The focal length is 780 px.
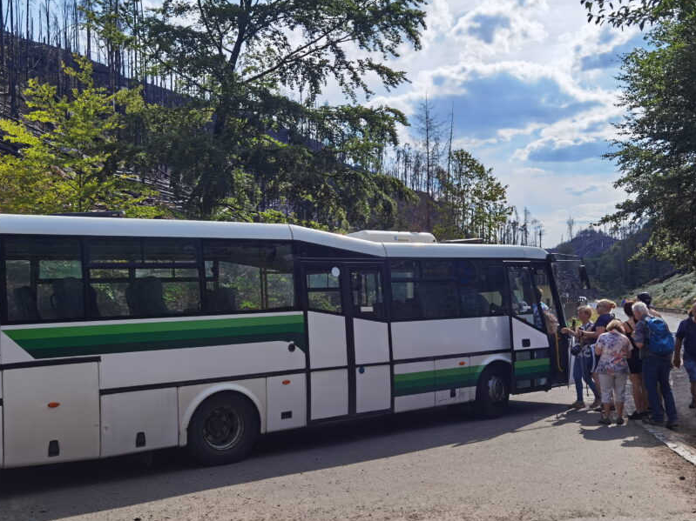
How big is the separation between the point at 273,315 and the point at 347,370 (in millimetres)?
1487

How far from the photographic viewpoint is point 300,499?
7.52 m

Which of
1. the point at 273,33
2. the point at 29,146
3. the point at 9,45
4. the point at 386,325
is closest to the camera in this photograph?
the point at 386,325

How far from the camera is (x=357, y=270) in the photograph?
446 inches

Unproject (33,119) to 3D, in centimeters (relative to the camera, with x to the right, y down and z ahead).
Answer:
(-861, -386, 2117)

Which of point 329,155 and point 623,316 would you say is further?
point 623,316

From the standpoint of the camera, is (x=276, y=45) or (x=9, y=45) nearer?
(x=276, y=45)

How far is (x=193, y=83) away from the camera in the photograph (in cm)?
2322

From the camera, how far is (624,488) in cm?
774

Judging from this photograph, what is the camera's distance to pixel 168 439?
9.00 metres

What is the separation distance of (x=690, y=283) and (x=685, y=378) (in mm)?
51508

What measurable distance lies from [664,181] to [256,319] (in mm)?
18065

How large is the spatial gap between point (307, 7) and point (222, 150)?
20.5ft

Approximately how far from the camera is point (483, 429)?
39.3ft

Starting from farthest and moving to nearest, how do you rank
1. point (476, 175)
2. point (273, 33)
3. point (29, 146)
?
point (476, 175) > point (273, 33) > point (29, 146)

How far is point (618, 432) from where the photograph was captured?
1122 centimetres

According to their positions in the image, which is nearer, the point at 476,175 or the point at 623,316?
the point at 476,175

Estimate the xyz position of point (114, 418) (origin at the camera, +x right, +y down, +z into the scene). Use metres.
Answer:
(-2.60, 1.77, 8.58)

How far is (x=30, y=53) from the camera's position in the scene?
6803 cm

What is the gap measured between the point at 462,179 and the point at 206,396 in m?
32.4

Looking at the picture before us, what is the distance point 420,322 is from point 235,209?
11.9 metres

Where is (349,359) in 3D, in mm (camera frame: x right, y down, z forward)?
(24, 1403, 10931)

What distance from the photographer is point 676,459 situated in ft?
30.1
